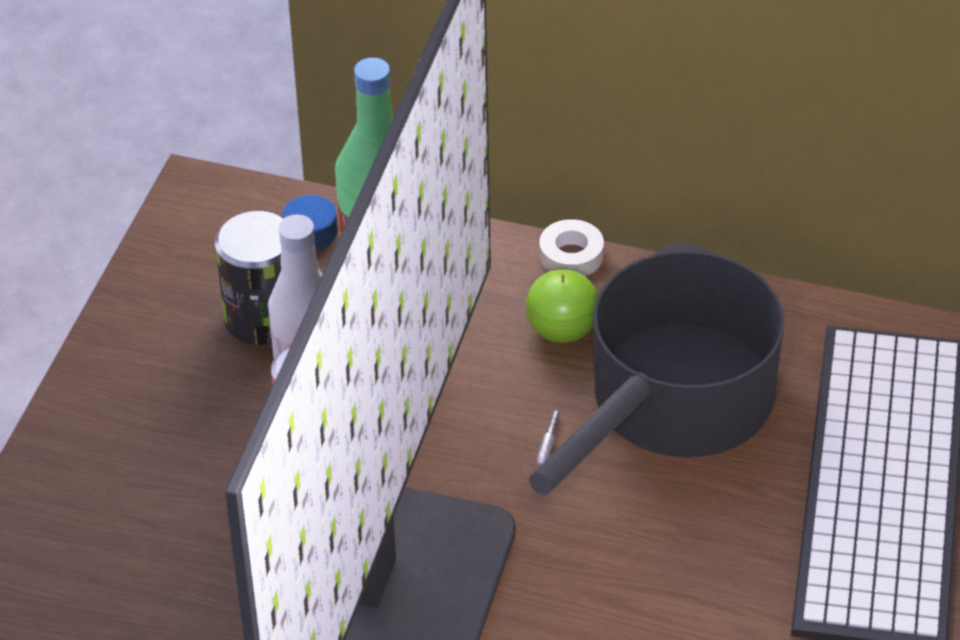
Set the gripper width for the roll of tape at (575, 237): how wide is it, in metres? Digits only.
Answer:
0.06
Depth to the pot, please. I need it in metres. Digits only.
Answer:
2.52
